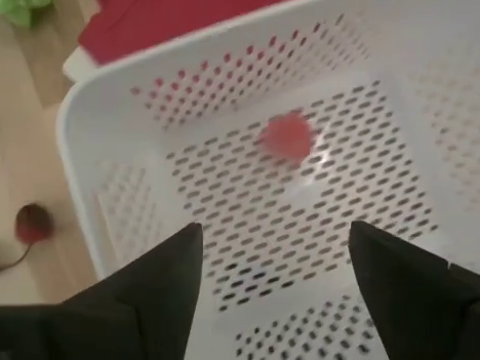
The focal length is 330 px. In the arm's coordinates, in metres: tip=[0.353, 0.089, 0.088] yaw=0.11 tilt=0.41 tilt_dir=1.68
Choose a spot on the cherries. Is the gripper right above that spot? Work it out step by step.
Cherries: at (34, 224)
Going straight down, the gripper lands at: (261, 215)
Offset right in the picture: about -0.134 m
Offset up in the picture: about -0.004 m
Picture right, in the arm's axes = (cos(yaw), sin(yaw)) = (cos(0.11), sin(0.11)) = (0.994, 0.110)
Picture up, in the arm's axes = (-sin(yaw), cos(yaw)) = (-0.110, 0.994)
Move = offset right * picture right + offset up * picture up = -0.134 * (0.994, 0.110) + (-0.004) * (-0.110, 0.994) = (-0.133, -0.019) m
Goal = tip + move = (0.353, 0.089) + (-0.133, -0.019) = (0.220, 0.070) m
Length of the move = sqrt((-0.133)^2 + (-0.019)^2) = 0.134 m
Lined up (within 0.02 m)? 0.134 >= 0.02, so no
